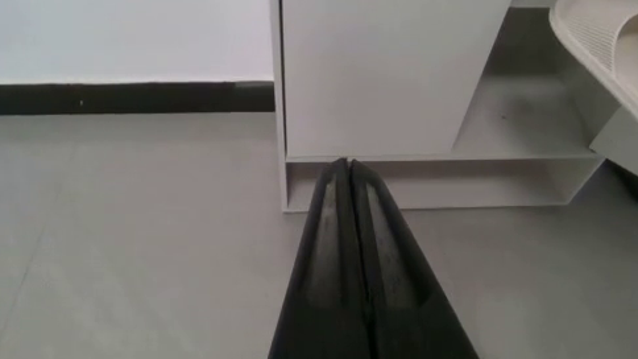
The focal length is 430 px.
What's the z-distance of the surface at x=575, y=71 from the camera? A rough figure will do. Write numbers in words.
Sixty-seven centimetres
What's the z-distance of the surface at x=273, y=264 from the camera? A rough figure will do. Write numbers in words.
Sixty-five centimetres
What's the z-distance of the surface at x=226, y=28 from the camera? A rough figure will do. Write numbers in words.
Seventy centimetres
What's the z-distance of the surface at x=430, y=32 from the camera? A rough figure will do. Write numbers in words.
Forty-six centimetres
